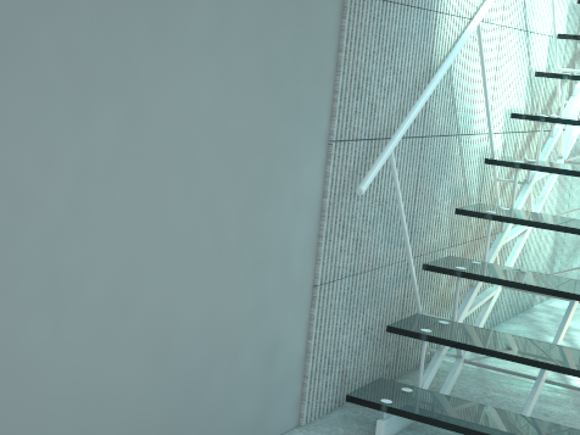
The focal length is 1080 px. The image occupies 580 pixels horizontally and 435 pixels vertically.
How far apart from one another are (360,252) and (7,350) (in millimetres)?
1474

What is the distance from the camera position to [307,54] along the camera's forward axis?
2780 mm

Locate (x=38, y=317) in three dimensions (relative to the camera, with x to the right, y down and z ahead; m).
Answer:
(-0.47, 0.19, 2.02)

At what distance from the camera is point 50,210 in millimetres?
1995

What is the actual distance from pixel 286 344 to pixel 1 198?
1237mm

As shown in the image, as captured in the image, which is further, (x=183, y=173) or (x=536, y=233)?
(x=536, y=233)

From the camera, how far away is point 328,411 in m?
3.21

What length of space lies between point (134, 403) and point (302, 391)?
0.82m

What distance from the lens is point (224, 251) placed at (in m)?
2.58

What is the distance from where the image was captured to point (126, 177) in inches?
86.0

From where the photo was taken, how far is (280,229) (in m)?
2.81

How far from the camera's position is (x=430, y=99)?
11.6 ft

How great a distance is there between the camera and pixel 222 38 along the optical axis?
2415 millimetres

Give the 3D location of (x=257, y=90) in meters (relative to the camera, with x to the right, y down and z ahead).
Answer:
(-0.08, -0.31, 2.59)

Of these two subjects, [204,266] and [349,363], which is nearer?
[204,266]

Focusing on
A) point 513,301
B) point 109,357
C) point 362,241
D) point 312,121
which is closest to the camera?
point 109,357

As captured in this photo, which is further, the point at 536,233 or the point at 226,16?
the point at 536,233

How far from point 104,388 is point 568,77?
2.49m

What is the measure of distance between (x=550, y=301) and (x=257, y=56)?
9.92ft

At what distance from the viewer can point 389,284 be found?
349 centimetres

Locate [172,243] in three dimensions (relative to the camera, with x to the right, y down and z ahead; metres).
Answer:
(-0.26, 0.06, 2.37)

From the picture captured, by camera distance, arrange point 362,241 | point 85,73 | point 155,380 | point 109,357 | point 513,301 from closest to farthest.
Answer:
point 85,73 → point 109,357 → point 155,380 → point 362,241 → point 513,301

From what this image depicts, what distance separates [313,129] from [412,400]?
2.67 ft
